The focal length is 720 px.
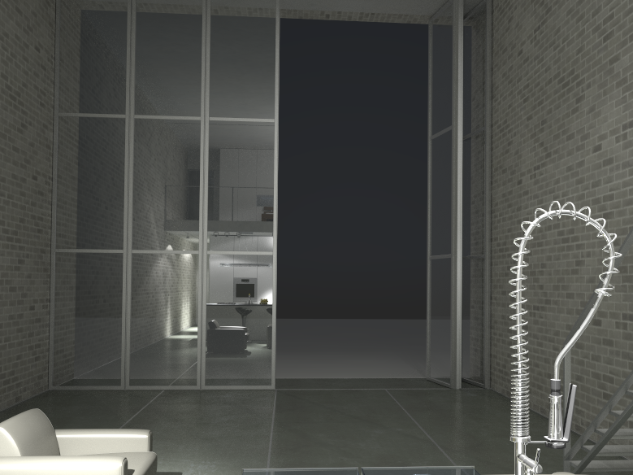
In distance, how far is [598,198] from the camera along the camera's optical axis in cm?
711

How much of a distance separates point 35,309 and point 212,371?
2.57 metres

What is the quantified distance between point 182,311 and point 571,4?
6583mm

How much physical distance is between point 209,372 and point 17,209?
11.3 feet

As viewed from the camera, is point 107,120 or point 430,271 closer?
point 107,120

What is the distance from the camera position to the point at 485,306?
425 inches

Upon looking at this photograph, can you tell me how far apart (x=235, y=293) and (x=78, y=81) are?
383cm

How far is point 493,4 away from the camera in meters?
11.1

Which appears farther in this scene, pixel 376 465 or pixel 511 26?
pixel 511 26

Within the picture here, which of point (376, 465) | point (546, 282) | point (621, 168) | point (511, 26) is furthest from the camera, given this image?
point (511, 26)

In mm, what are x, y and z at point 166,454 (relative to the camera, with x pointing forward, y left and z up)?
(6578, 1370, -1978)

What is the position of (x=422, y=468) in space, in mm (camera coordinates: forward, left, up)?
(5030, -750, -1643)

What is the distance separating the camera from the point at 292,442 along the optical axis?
23.2 feet

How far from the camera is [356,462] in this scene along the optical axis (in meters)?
6.26

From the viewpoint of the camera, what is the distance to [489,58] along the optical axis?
36.2 ft

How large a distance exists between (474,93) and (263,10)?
11.5ft

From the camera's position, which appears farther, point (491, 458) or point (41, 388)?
point (41, 388)

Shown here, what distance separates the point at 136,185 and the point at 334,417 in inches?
184

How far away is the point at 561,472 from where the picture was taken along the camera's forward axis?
3861mm

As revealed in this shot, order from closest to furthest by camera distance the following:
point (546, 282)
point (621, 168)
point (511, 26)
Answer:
point (621, 168)
point (546, 282)
point (511, 26)

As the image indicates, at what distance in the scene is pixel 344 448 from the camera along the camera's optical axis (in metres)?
6.79

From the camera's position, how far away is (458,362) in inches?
422

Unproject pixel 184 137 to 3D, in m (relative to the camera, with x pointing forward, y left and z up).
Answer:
(10.79, 1.93, 1.46)
